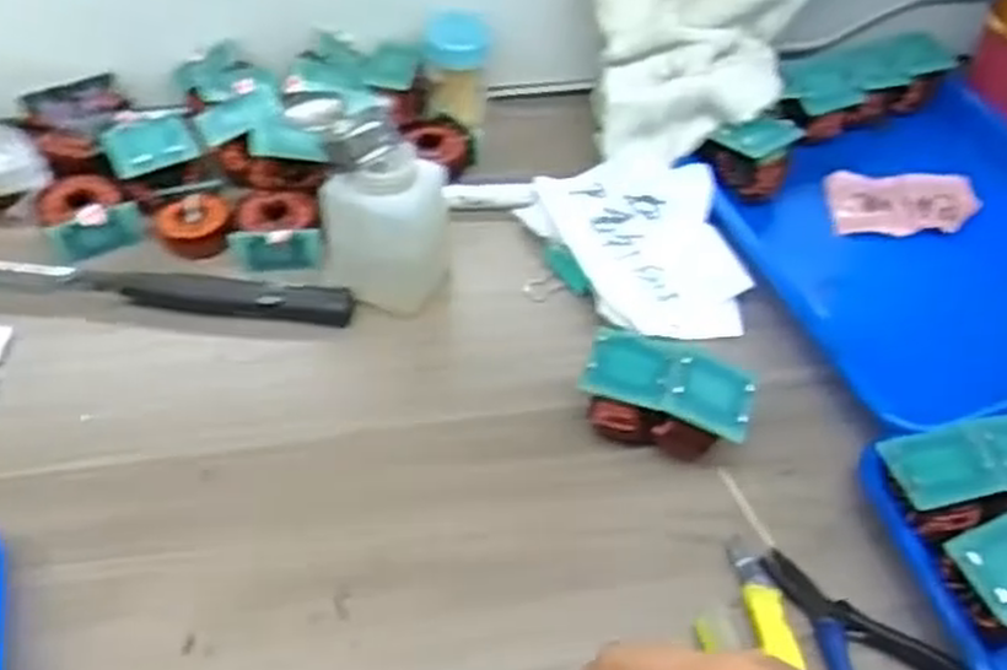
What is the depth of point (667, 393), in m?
0.487
